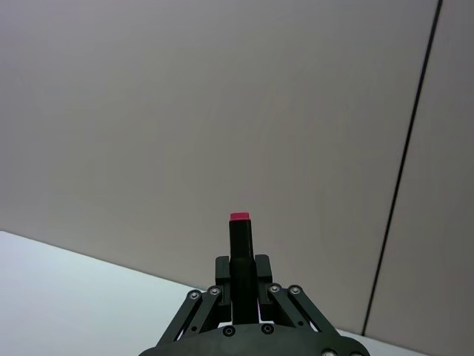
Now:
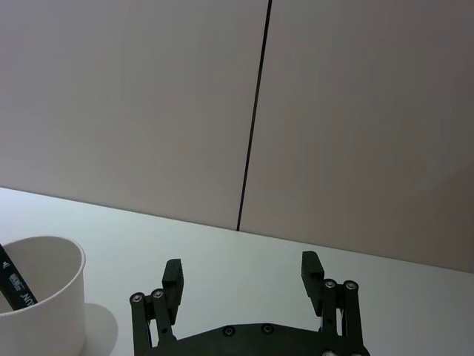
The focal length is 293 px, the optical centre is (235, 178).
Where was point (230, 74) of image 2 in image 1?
[360, 167]
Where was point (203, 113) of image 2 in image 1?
[325, 206]
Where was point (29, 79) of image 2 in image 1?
[151, 169]
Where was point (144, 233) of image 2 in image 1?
hidden
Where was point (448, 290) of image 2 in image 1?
out of view
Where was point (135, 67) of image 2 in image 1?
[255, 160]
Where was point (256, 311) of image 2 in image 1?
out of view
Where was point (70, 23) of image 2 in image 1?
[196, 120]
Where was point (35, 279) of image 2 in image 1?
out of view
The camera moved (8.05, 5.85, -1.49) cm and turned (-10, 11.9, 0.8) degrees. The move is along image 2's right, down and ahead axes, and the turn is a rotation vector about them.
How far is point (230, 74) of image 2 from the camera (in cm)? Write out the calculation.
In image 1: (360, 167)
Lens distortion: small
With the camera's turn undone = (360, 167) rotated by (10, -11.9, -0.8) degrees = (294, 116)
Parallax in x = 294 - 230 = 64 px
Pixels from centre = 294 - 235 = 59 px
Depth = (focal length * move right - pixels from centre * move ahead) / parallax = (293 * 8.05 - 59 * (-1.49)) / 64 = (2358.65 - (-87.91)) / 64 = 2446.56 / 64 = 38.2 cm
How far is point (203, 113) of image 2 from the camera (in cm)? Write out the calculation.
In image 1: (325, 206)
Lens distortion: small
With the camera's turn undone = (325, 206) rotated by (10, -11.9, -0.8) degrees = (261, 154)
Parallax in x = 261 - 203 = 58 px
Pixels from centre = 261 - 235 = 26 px
Depth = (focal length * move right - pixels from centre * move ahead) / parallax = (293 * 8.05 - 26 * (-1.49)) / 58 = (2358.65 - (-38.74)) / 58 = 2397.39 / 58 = 41.3 cm
